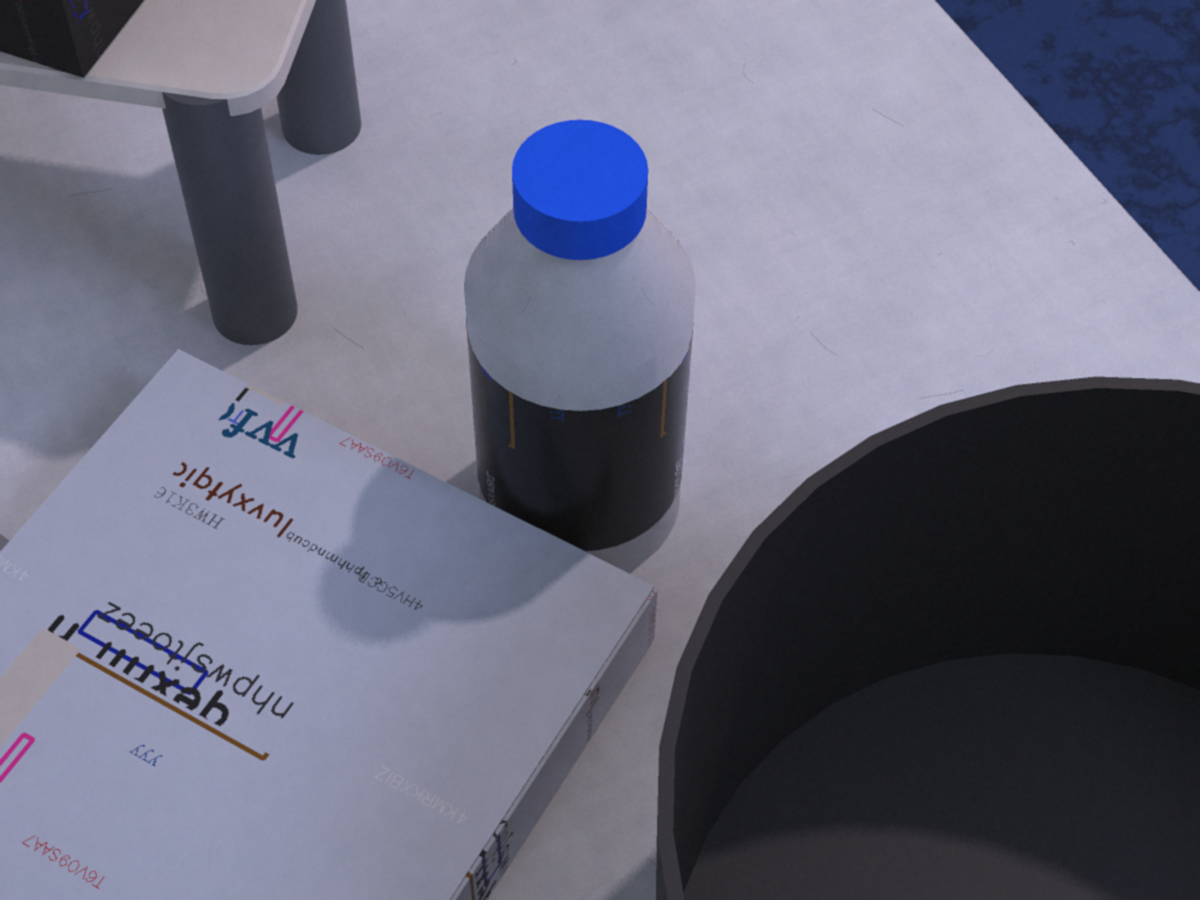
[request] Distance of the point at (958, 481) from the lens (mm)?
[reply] About 445mm.
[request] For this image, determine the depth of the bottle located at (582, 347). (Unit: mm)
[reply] About 456mm.
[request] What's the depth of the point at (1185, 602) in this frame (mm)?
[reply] About 486mm.
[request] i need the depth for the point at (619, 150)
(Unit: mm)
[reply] About 446mm.
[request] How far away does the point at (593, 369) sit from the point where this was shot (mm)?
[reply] About 459mm.
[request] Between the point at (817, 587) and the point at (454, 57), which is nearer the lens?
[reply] The point at (817, 587).
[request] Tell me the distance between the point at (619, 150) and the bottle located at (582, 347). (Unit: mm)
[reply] About 45mm.
